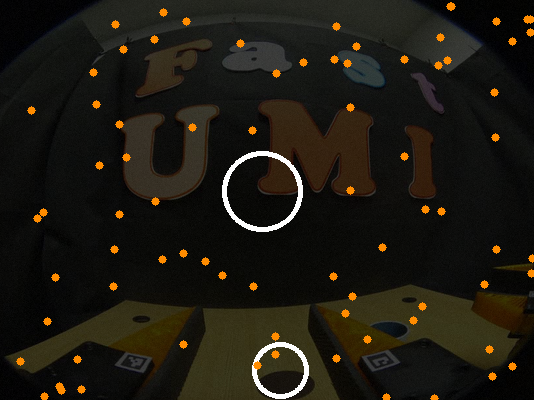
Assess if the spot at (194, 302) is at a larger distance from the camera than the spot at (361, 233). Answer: No
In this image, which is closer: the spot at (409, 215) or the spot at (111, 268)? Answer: spot at (111, 268)
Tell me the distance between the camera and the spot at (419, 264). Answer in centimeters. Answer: 63.4
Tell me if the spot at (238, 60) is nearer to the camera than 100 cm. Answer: Yes
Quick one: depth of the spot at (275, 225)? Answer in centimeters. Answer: 57.1
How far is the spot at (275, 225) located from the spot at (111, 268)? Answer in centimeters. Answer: 52.9
